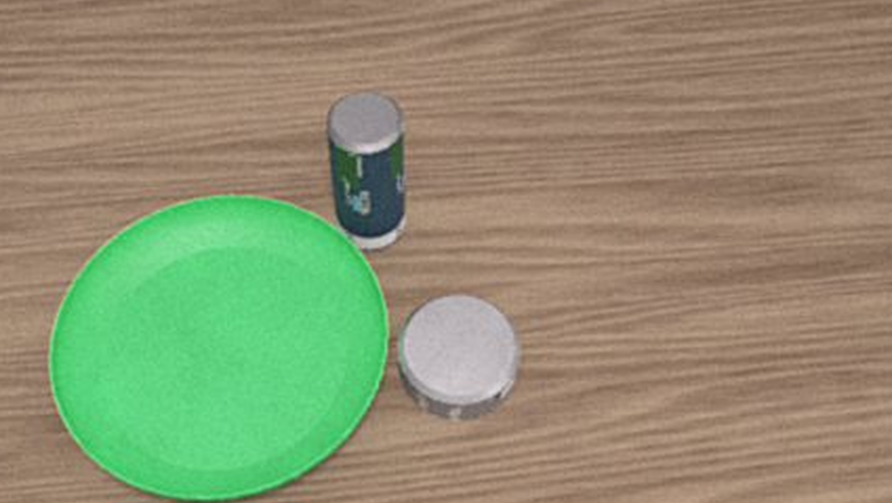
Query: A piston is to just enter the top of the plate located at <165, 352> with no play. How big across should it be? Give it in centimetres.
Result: 23.2
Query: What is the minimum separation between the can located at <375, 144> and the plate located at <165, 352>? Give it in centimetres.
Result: 0.6
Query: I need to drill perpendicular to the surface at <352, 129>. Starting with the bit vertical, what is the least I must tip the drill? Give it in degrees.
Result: 1
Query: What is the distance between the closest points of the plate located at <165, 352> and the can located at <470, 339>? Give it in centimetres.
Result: 0.7
